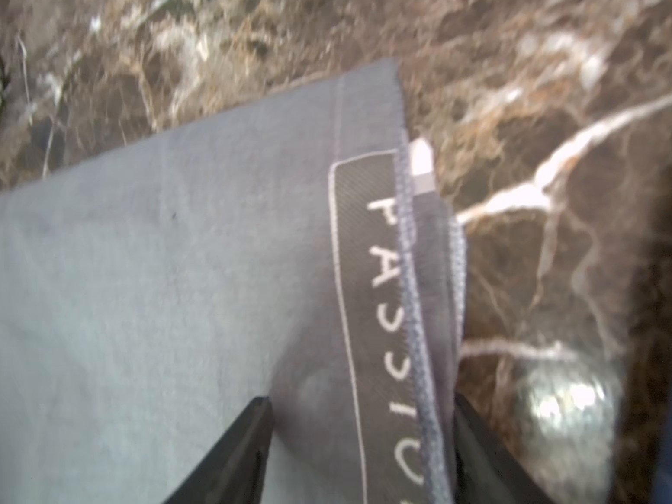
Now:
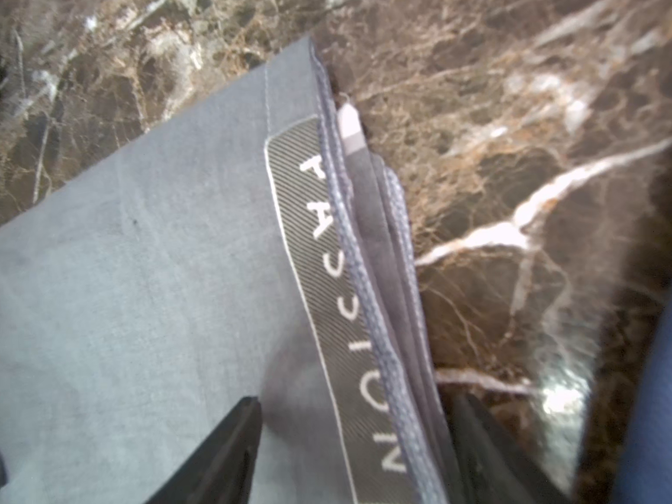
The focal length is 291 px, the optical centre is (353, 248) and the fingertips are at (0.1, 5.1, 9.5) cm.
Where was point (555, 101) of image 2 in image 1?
[570, 59]
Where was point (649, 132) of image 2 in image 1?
[668, 81]
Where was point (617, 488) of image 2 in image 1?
[665, 451]
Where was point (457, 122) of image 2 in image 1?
[470, 88]
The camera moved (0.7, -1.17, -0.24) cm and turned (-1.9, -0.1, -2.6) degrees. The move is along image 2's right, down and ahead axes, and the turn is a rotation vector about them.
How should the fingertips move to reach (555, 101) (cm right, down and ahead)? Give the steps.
In image 1: (570, 59)
Lens distortion: small
Corrected for the turn = (570, 59) rotated by (1.9, 0.1, 2.6) degrees = (584, 55)
Parallax in y = 55 − 101 = -46 px
Pixels from centre = 55 − 248 = -193 px
Depth = (focal length × move down − pixels from centre × move ahead) / parallax = (291 × (-1.17) − (-193) × (-0.24)) / (-46) = (-340.47 − 46.32) / (-46) = -386.79 / (-46) = 8.4 cm
Right of the camera ≈ 5.8 cm
Down from the camera ≈ -4.0 cm
Offset = (right, down, depth) − fingertips = (5.8, -4.0, 8.4) − (0.1, 5.1, 9.5) = (5.7, -9.1, -1.1) cm
If I closed now, would that point be between the fingertips? no
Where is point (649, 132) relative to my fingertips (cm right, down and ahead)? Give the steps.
In image 1: (668, 81)
Lens distortion: small
Corrected for the turn = (668, 81) rotated by (1.9, 0.1, 2.6) degrees = (683, 83)
Parallax in y = 83 − 132 = -49 px
Pixels from centre = 83 − 248 = -165 px
Depth = (focal length × move down − pixels from centre × move ahead) / parallax = (291 × (-1.17) − (-165) × (-0.24)) / (-49) = (-340.47 − 39.6) / (-49) = -380.07 / (-49) = 7.8 cm
Right of the camera ≈ 7.9 cm
Down from the camera ≈ -2.9 cm
Offset = (right, down, depth) − fingertips = (7.9, -2.9, 7.8) − (0.1, 5.1, 9.5) = (7.8, -8.0, -1.7) cm
If I closed now, would that point be between the fingertips? no
